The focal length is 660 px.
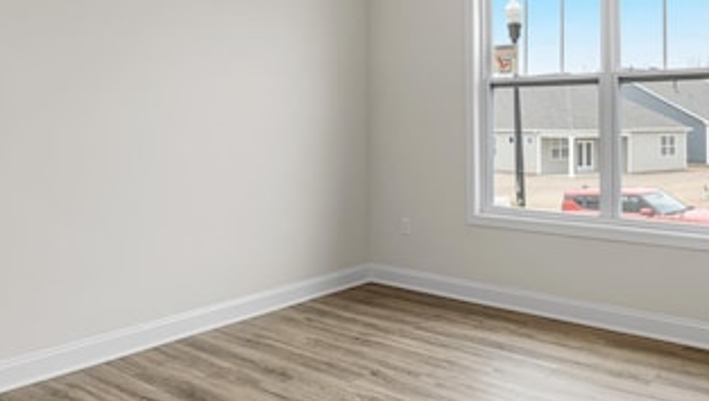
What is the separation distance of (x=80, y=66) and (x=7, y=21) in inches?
15.0

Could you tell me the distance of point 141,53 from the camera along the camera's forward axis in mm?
3673

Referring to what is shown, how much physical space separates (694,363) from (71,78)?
3396 mm

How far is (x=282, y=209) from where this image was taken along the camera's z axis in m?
4.49

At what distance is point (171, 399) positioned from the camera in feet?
10.3

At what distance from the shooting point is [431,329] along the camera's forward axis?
3.95 m

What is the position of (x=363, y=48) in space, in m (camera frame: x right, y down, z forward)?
(0.08, -1.15, 4.94)

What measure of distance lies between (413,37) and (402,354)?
2.26 metres

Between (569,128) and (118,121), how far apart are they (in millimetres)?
2631

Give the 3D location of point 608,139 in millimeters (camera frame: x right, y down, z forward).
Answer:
(1539, -368, 3854)

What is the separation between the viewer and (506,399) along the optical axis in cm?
296

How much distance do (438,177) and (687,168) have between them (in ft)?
5.45

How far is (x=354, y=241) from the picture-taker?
505 centimetres

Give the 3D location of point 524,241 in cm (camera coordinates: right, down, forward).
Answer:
(110, 25, 421)

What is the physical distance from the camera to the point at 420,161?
4.72m

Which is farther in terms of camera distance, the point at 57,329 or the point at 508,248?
the point at 508,248

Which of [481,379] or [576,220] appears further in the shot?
[576,220]

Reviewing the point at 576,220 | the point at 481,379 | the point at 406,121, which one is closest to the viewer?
the point at 481,379

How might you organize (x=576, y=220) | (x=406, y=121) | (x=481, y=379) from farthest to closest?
(x=406, y=121), (x=576, y=220), (x=481, y=379)

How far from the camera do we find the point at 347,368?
3.42 m

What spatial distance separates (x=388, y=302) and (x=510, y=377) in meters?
1.44

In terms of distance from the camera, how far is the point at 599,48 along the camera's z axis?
12.6 ft

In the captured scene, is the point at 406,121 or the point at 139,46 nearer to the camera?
the point at 139,46
